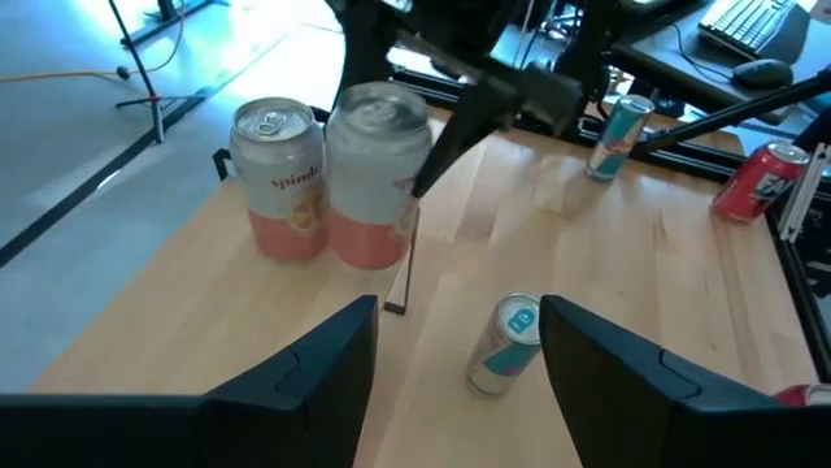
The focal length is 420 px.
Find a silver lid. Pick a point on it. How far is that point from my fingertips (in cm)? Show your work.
Where the fingertips would meet: at (458, 312), depth ≈ 11.0 cm
Silver lid: at (273, 118), depth ≈ 28.6 cm
Ahead = object depth - fingertip depth = 28.6 - 11.0 = 17.6 cm
Right of the fingertips ≈ -11.0 cm
Down from the fingertips ≈ -10.1 cm
Total distance = sqrt(ahead^2 + right^2 + down^2) = sqrt(17.6^2 + (-11.0)^2 + (-10.1)^2) = 23.1 cm
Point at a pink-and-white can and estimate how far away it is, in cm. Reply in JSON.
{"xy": [379, 141], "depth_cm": 24.0}
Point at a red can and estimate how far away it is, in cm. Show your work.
Location: (769, 173)
Opposite edges: (743, 165), (776, 198)
Size in the image = sqrt((776 - 743)^2 + (198 - 165)^2) = 47 px
True size ≈ 6.5 cm
Distance from the camera = focal length * true size / size in the image = 420 * 6.5 / 47 = 58.1 cm
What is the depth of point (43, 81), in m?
2.12
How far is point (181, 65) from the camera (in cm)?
233.9
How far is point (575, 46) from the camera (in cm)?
64.3
